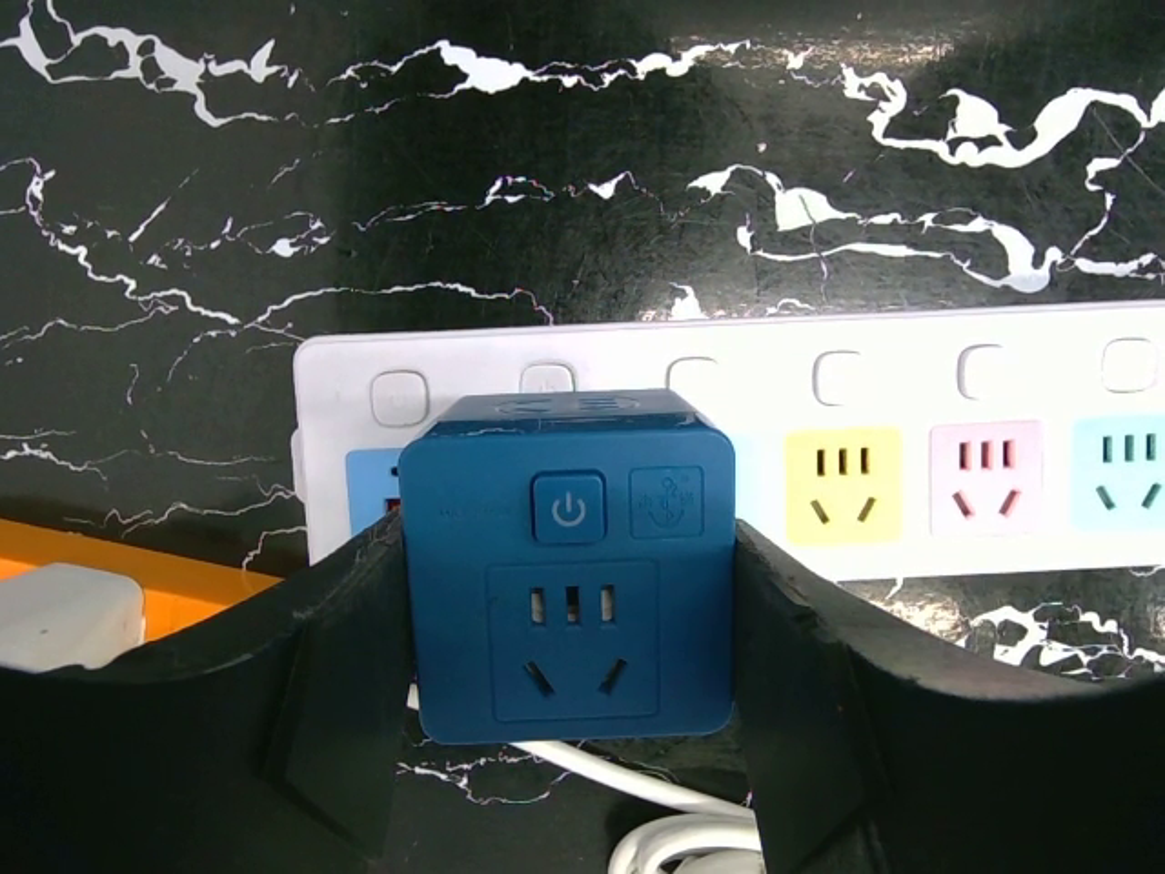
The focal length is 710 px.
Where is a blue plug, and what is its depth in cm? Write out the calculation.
Pixel: (568, 518)
Endpoints: (409, 572), (731, 559)
Apparent size = √((731 − 409)² + (572 − 559)²) = 322 px
Physical size ≈ 5.7 cm
Depth = focal length × physical size / apparent size = 710 × 5.7 / 322 = 12.6 cm
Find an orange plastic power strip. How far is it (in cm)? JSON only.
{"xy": [188, 590], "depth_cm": 21.1}
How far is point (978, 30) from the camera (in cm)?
22.2
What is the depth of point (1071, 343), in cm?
20.1
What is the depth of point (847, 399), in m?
0.202
